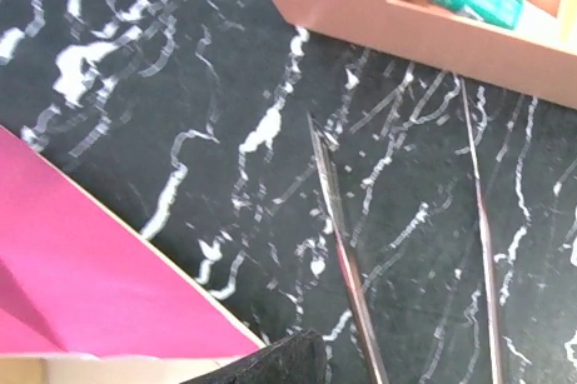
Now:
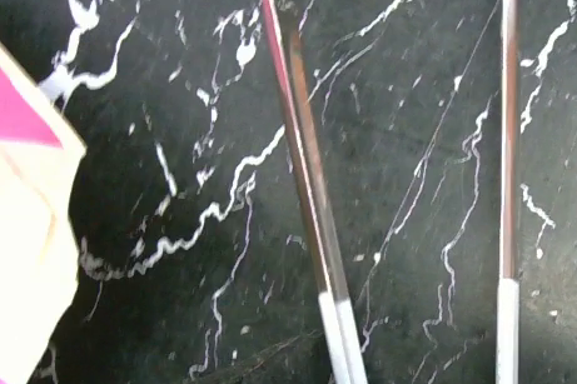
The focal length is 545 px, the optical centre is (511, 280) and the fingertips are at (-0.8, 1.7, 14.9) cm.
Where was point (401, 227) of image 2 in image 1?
[430, 373]
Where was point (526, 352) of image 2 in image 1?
out of view
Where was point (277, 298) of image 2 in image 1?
out of view
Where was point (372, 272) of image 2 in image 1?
out of view
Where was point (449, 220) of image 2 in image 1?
[461, 366]
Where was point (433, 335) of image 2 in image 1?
out of view
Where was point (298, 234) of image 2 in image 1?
out of view
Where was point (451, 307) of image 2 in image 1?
out of view
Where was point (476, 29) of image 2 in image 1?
[466, 236]
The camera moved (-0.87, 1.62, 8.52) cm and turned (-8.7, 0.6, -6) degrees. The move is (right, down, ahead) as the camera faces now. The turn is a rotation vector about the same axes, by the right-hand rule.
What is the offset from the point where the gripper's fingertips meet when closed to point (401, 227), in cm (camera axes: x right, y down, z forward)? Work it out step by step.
Match in image 1: (430, 373)
Lens distortion: small
With the camera's turn undone = (430, 373) rotated by (8.7, -0.6, 6) degrees = (420, 280)
Shift in y = 280 - 227 = 53 px
Pixels from centre = 280 - 280 = 0 px
Depth = (focal length * move down - pixels from centre * move ahead) / shift = (545 * 1.62 - 0 * 8.52) / 53 = (882.9 - 0) / 53 = 882.9 / 53 = 16.7 cm
Right of the camera = (x - centre x) * depth / focal length = (401 - 511) * 16.7 / 545 = -3.4 cm
Down from the camera = (y - centre y) * depth / focal length = (227 - 280) * 16.7 / 545 = -1.6 cm
From the fingertips = (right, down, depth) - fingertips = (-3.4, -1.6, 16.7) - (-0.8, 1.7, 14.9) = (-2.6, -3.3, 1.8) cm
Would the fingertips close on that exact spot? no
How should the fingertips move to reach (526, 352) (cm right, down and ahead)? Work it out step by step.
Match in image 1: out of view, so can't triangulate
Depth by eye: about 15.5 cm
Right of the camera = (x - centre x) * depth / focal length = (526 - 511) * 15.5 / 545 = 0.4 cm
Down from the camera = (y - centre y) * depth / focal length = (352 - 280) * 15.5 / 545 = 2.0 cm
From the fingertips = (right, down, depth) - fingertips = (0.4, 2.0, 15.5) - (-0.8, 1.7, 14.9) = (1.2, 0.3, 0.6) cm
Would the fingertips close on that exact spot? yes
